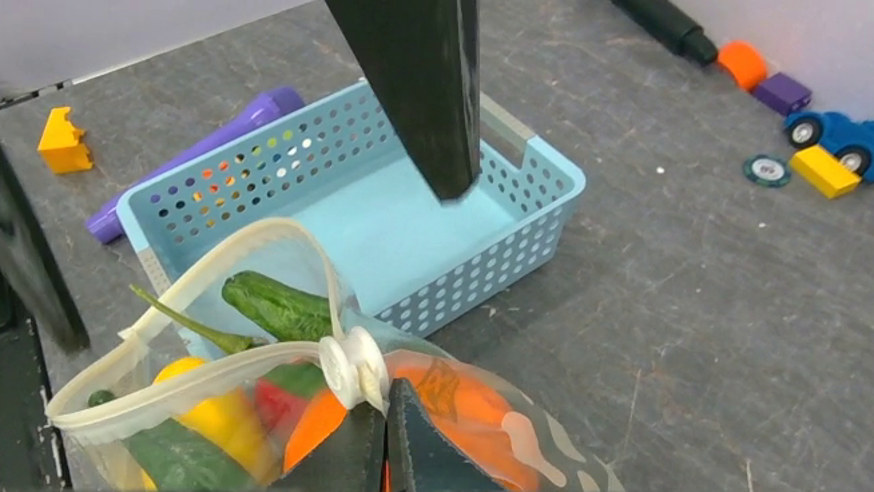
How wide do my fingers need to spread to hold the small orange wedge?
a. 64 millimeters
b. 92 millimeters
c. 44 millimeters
c. 44 millimeters
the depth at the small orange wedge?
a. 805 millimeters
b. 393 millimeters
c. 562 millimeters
c. 562 millimeters
